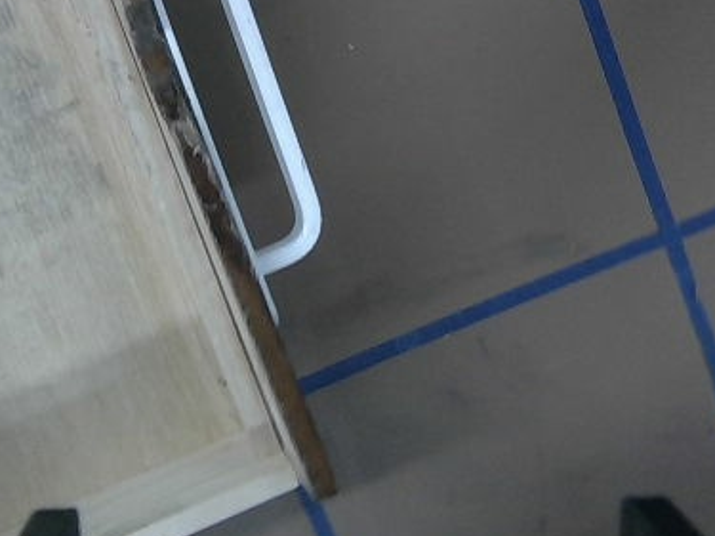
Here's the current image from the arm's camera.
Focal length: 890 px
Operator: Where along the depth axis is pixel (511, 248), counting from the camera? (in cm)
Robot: Approx. 48.2 cm.
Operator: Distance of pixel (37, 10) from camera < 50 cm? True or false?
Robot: True.
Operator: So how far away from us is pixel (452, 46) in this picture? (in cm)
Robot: Approx. 45.5 cm.
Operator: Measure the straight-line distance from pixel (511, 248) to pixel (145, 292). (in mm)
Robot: Approx. 216 mm.
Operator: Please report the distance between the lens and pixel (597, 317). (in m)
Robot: Approx. 0.498 m.
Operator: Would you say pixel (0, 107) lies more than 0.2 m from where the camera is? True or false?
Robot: True.
